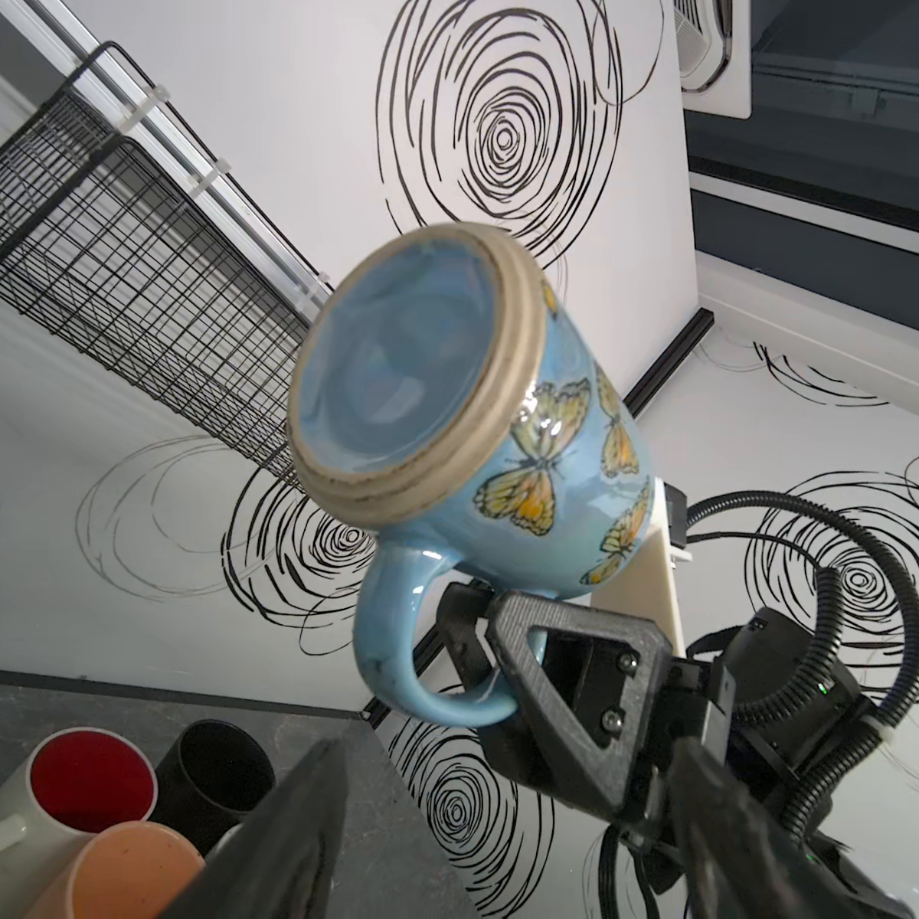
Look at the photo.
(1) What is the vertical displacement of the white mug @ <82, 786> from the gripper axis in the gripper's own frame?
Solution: 26.6cm down.
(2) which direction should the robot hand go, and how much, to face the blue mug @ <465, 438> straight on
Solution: Just 0.9cm to the left and 4.2cm up.
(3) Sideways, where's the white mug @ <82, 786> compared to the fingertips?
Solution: 30.2cm to the left to line up with the white mug @ <82, 786>.
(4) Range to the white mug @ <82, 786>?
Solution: It's about 36.6cm away.
